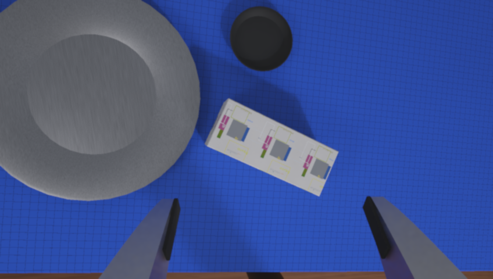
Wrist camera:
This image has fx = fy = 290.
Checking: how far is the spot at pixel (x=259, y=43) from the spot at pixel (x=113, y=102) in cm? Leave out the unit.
18
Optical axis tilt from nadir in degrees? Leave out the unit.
11
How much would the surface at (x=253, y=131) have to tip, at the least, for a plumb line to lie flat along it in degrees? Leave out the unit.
90
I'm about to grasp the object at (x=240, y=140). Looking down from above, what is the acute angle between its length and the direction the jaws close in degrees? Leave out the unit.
25
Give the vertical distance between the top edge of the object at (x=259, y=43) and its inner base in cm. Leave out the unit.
1
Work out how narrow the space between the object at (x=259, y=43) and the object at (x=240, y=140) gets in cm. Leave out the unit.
5
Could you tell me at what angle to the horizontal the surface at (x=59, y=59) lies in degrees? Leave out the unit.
0
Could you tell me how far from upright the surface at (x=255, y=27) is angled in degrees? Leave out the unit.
90
